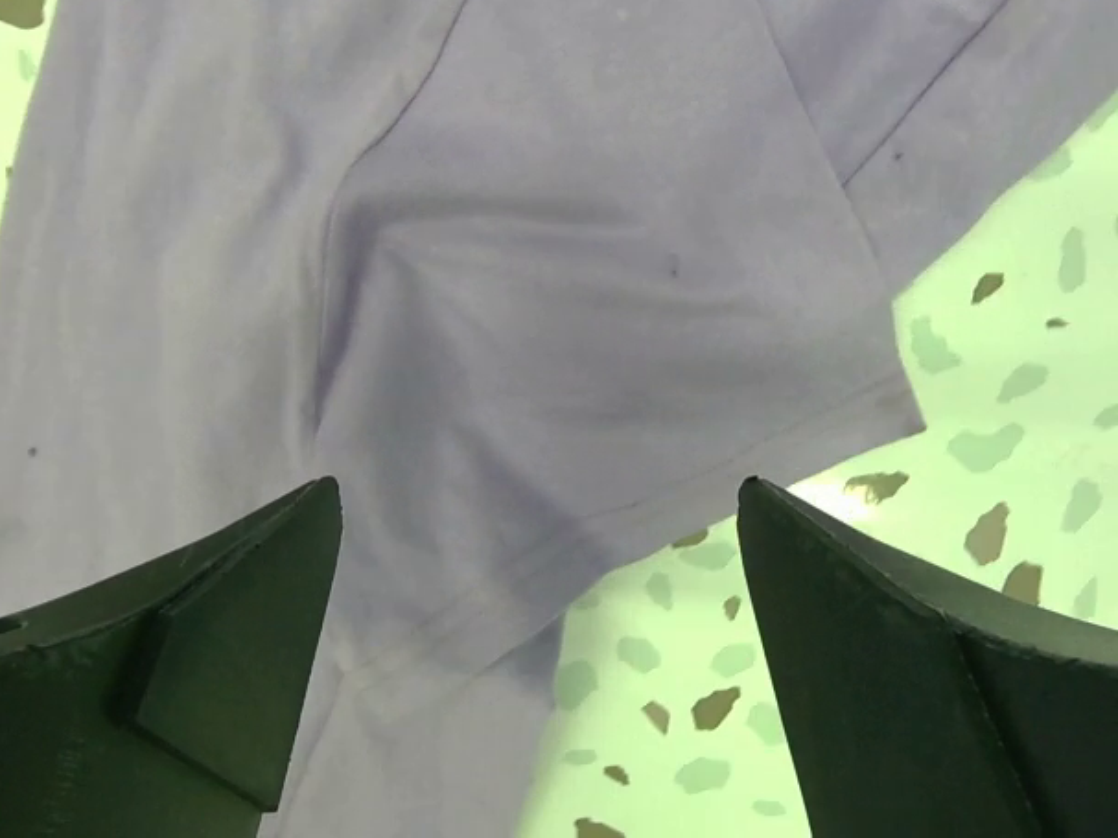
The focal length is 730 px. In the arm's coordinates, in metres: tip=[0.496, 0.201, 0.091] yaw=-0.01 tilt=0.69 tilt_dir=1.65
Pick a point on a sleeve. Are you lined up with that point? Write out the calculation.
Sleeve: at (640, 323)
Going straight down, the gripper lands at: (556, 418)
Offset right in the picture ≈ 0.025 m
Offset up in the picture ≈ 0.030 m
Picture right, in the arm's axes = (cos(yaw), sin(yaw)) = (cos(-0.01), sin(-0.01)) = (1.000, -0.010)
Picture up, in the arm's axes = (-sin(yaw), cos(yaw)) = (0.010, 1.000)
Move = offset right · picture right + offset up · picture up = 0.025 · (1.000, -0.010) + 0.030 · (0.010, 1.000) = (0.025, 0.030) m
Target = tip + move = (0.496, 0.201) + (0.025, 0.030) = (0.521, 0.231) m
Distance to move = √(0.025² + 0.030²) = 0.039 m
Lined up (within 0.02 m)? 0.039 ≥ 0.02, so no
